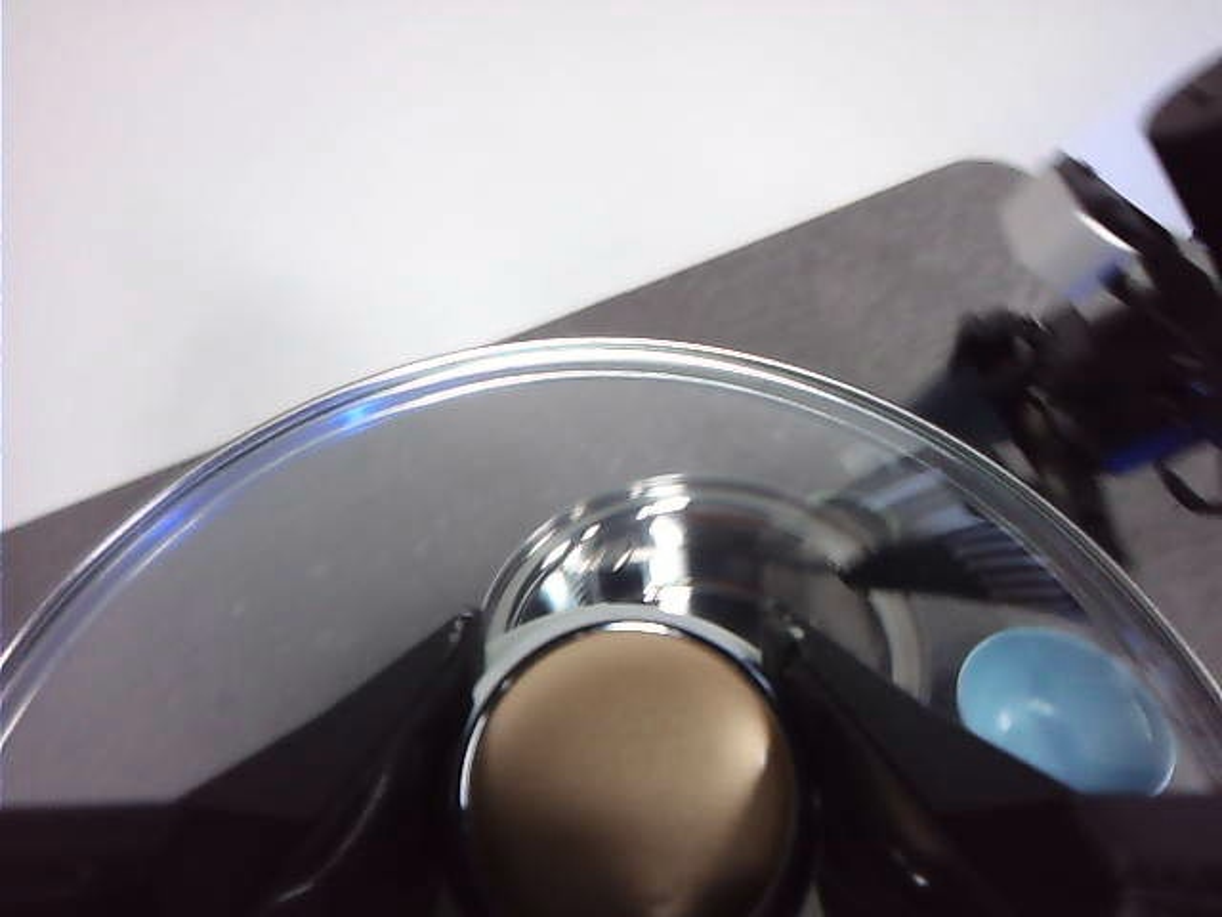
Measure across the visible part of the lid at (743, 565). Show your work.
True span ≈ 20.1 cm
Edge pixels: (75, 574), (1108, 561)
Apparent span = √((1108 − 75)² + (574 − 561)²) = 1033 px
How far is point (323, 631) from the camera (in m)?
0.196
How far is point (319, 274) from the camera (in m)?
0.786
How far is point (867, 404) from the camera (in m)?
0.194
